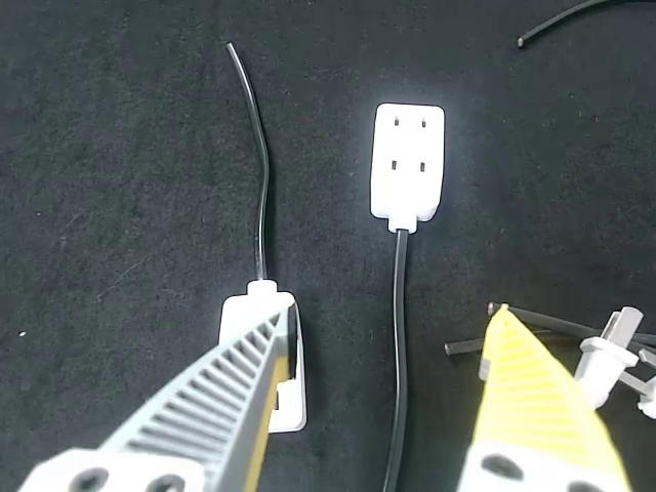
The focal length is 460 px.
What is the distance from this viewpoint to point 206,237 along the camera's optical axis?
0.201 metres

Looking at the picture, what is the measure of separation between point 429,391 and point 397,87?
5.59 inches

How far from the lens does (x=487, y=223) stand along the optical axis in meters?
0.202

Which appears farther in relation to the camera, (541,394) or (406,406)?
(406,406)

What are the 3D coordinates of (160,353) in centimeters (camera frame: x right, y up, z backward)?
(-6.1, -4.4, -18.3)

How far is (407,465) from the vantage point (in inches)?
6.64

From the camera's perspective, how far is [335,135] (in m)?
0.219

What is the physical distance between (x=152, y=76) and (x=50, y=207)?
8.1 centimetres

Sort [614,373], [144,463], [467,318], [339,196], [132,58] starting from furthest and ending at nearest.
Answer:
[132,58]
[339,196]
[467,318]
[614,373]
[144,463]

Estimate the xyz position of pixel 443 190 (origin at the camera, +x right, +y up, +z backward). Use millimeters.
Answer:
(56, 23, -208)

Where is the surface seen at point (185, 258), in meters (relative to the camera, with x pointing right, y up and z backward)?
(-0.056, -0.008, -0.197)

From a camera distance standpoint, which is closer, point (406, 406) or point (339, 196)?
point (406, 406)

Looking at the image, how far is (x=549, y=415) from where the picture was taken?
0.086 m

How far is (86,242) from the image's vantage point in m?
0.201

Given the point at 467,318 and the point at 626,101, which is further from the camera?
the point at 626,101

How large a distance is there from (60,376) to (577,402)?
0.576 ft

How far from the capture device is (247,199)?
0.681 feet

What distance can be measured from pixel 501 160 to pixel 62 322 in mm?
201

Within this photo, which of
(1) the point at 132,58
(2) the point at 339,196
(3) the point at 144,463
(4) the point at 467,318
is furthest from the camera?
(1) the point at 132,58

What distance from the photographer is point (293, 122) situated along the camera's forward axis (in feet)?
0.730

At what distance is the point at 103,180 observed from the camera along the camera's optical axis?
212mm

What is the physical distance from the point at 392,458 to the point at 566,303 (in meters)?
0.093

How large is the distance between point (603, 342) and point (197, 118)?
0.192 m
